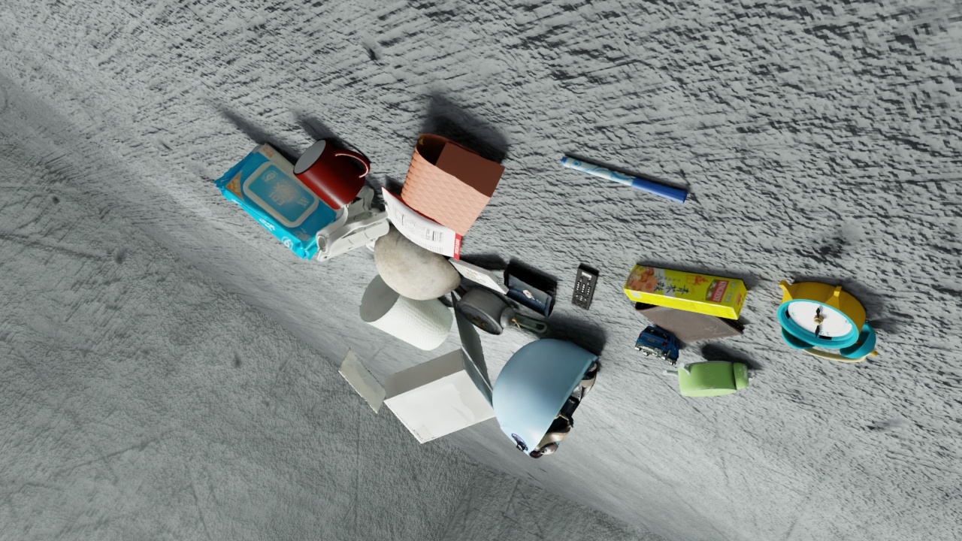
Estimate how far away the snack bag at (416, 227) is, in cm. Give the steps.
Edge pixels: (385, 206), (459, 253)
Real span across the view ≈ 14.2 cm
Span in pixels = sqrt((459 - 385)^2 + (253 - 206)^2) = 88 px
Focal length ≈ 690 px
Depth = focal length * real span / span in pixels = 690 * 14.2 / 88 = 111.3 cm
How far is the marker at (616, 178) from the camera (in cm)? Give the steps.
Edge pixels: (560, 160), (686, 197)
Real span across the view ≈ 14.1 cm
Span in pixels = sqrt((686 - 560)^2 + (197 - 160)^2) = 131 px
Depth = focal length * real span / span in pixels = 690 * 14.1 / 131 = 74.3 cm
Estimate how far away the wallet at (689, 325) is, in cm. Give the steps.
Edge pixels: (635, 308), (743, 328)
Real span across the view ≈ 14.9 cm
Span in pixels = sqrt((743 - 635)^2 + (328 - 308)^2) = 110 px
Depth = focal length * real span / span in pixels = 690 * 14.9 / 110 = 93.5 cm
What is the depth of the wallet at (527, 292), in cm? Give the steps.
Edge pixels: (504, 273), (555, 300)
Real span across the view ≈ 9.6 cm
Span in pixels = sqrt((555 - 504)^2 + (300 - 273)^2) = 58 px
Depth = focal length * real span / span in pixels = 690 * 9.6 / 58 = 114.2 cm
